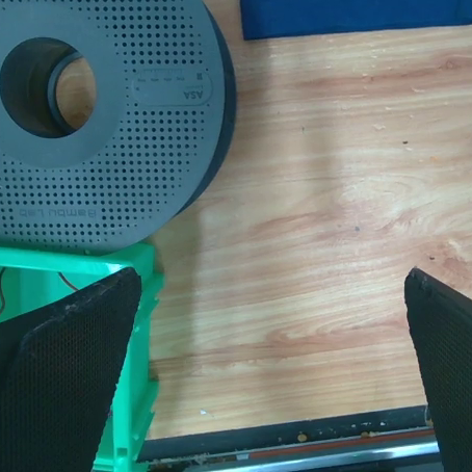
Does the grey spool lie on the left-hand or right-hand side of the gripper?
left
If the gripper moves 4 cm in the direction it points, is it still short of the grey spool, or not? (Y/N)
Y
